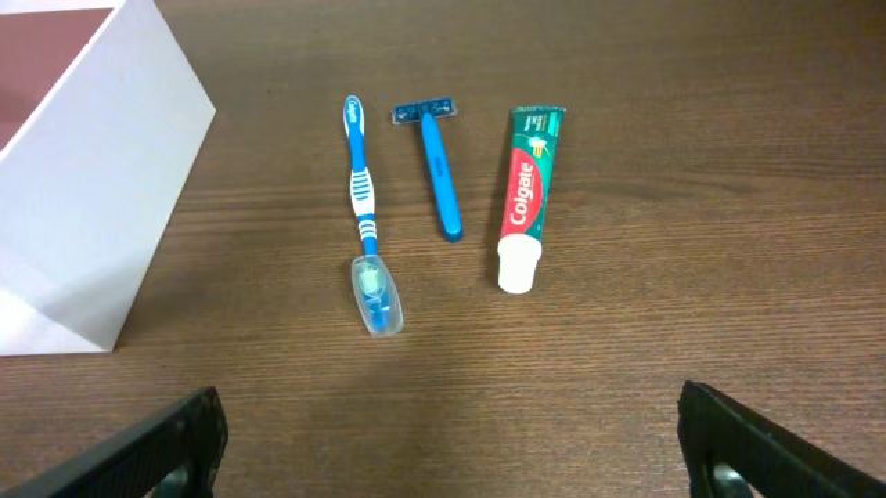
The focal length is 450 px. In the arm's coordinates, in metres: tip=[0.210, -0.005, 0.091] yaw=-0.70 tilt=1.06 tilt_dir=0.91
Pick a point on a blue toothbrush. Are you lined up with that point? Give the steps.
Blue toothbrush: pixel (367, 208)
Spot straight below the gripper: (455, 487)
Error right in the image ≈ -0.048 m
Error up in the image ≈ 0.138 m
Image right, in the arm's axes = (cos(yaw), sin(yaw)) = (cos(-0.70), sin(-0.70)) = (0.765, -0.644)
Image up, in the arm's axes = (-sin(yaw), cos(yaw)) = (0.644, 0.765)
Move = error right × image right + error up × image up = -0.048 × (0.765, -0.644) + 0.138 × (0.644, 0.765) = (0.052, 0.136) m
Target = tip + move = (0.210, -0.005) + (0.052, 0.136) = (0.262, 0.131) m
Length of the move = √(0.052² + 0.136²) = 0.146 m
Lined up (within 0.02 m)? 0.146 ≥ 0.02, so no
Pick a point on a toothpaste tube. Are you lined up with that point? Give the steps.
Toothpaste tube: pixel (525, 195)
Spot straight below the gripper: (455, 487)
Error right in the image ≈ 0.038 m
Error up in the image ≈ 0.133 m
Image right, in the arm's axes = (cos(yaw), sin(yaw)) = (cos(-0.70), sin(-0.70)) = (0.765, -0.644)
Image up, in the arm's axes = (-sin(yaw), cos(yaw)) = (0.644, 0.765)
Move = error right × image right + error up × image up = 0.038 × (0.765, -0.644) + 0.133 × (0.644, 0.765) = (0.115, 0.077) m
Target = tip + move = (0.210, -0.005) + (0.115, 0.077) = (0.325, 0.072) m
Length of the move = √(0.115² + 0.077²) = 0.138 m
Lined up (within 0.02 m)? 0.138 ≥ 0.02, so no
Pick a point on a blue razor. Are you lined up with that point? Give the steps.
Blue razor: pixel (436, 159)
Spot straight below the gripper: (455, 487)
Error right in the image ≈ -0.009 m
Error up in the image ≈ 0.171 m
Image right, in the arm's axes = (cos(yaw), sin(yaw)) = (cos(-0.70), sin(-0.70)) = (0.765, -0.644)
Image up, in the arm's axes = (-sin(yaw), cos(yaw)) = (0.644, 0.765)
Move = error right × image right + error up × image up = -0.009 × (0.765, -0.644) + 0.171 × (0.644, 0.765) = (0.103, 0.137) m
Target = tip + move = (0.210, -0.005) + (0.103, 0.137) = (0.313, 0.132) m
Length of the move = √(0.103² + 0.137²) = 0.171 m
Lined up (within 0.02 m)? 0.171 ≥ 0.02, so no
